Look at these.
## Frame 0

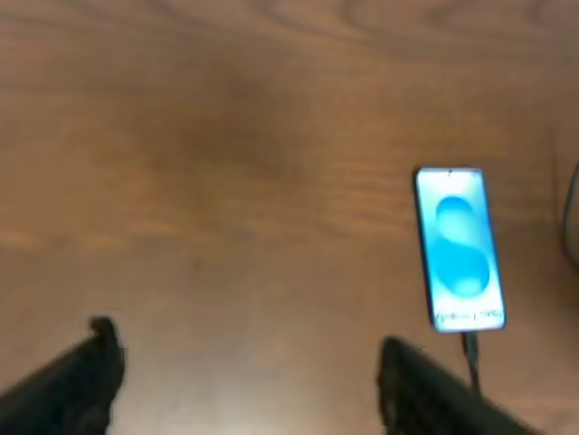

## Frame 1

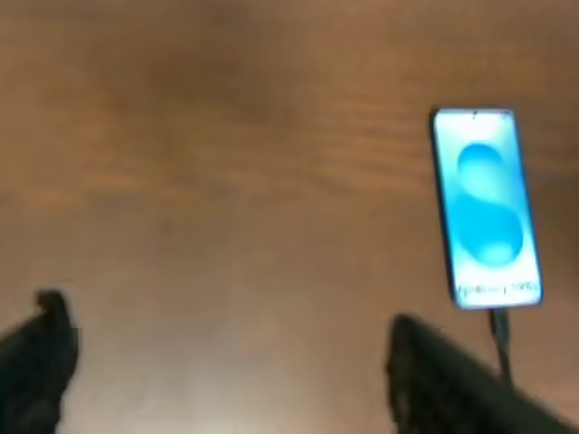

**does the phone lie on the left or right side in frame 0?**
right

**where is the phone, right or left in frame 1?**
right

